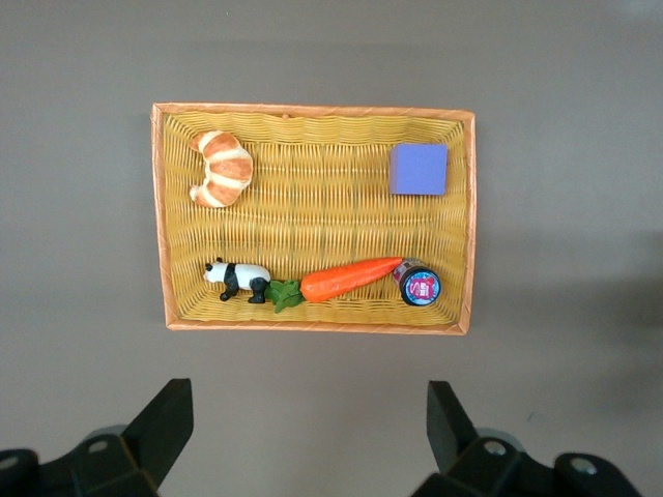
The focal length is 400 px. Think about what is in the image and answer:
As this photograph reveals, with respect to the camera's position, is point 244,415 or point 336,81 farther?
point 244,415

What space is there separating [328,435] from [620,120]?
617 millimetres

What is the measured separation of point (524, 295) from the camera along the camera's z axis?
0.585 m

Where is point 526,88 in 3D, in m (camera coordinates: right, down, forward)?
(0.264, -0.226, 0.548)

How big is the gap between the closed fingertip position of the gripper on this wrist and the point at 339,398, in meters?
0.462

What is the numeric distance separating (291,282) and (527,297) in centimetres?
34.4

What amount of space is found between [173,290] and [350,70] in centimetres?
37.6

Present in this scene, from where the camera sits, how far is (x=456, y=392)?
0.601 meters

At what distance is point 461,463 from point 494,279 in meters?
0.521

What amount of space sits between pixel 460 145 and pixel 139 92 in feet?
1.420

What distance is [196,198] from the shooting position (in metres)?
0.522

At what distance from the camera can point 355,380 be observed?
0.597 meters

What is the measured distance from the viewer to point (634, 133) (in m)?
0.557

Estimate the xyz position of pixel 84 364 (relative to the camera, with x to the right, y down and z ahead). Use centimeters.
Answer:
(-36.9, 16.5, 58.7)

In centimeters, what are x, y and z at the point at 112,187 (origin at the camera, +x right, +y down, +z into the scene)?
(-31.0, -9.1, 55.5)

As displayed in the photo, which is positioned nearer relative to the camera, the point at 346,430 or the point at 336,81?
the point at 336,81

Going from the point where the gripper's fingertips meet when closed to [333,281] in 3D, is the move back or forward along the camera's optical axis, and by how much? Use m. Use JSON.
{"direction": "forward", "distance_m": 0.378}

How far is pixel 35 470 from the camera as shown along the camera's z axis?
10.0 centimetres

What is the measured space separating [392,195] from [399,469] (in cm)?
41.9

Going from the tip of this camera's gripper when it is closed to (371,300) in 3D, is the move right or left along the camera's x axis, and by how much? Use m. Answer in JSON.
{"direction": "right", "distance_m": 0.062}

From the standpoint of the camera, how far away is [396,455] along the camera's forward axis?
24.10 inches

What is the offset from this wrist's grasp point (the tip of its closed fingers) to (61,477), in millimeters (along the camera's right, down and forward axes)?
(-58, -6, -65)

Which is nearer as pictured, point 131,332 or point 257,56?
point 257,56

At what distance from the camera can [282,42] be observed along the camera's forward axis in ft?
1.759

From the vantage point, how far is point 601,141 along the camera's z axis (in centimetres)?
55.8
